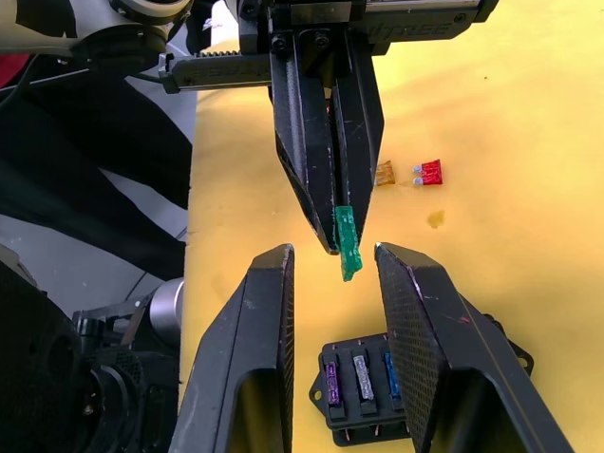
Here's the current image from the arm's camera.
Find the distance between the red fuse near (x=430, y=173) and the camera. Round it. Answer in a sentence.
The estimated depth of the red fuse near (x=430, y=173) from the camera is 24 cm.
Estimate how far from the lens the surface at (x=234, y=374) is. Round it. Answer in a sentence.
The distance from the camera to the surface at (x=234, y=374) is 6 cm.
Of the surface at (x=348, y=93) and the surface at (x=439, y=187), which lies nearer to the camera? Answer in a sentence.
Of the surface at (x=439, y=187) and the surface at (x=348, y=93), the one nearer the lens is the surface at (x=348, y=93).
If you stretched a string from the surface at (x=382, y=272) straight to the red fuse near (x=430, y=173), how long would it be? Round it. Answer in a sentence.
The surface at (x=382, y=272) and the red fuse near (x=430, y=173) are 17 cm apart.
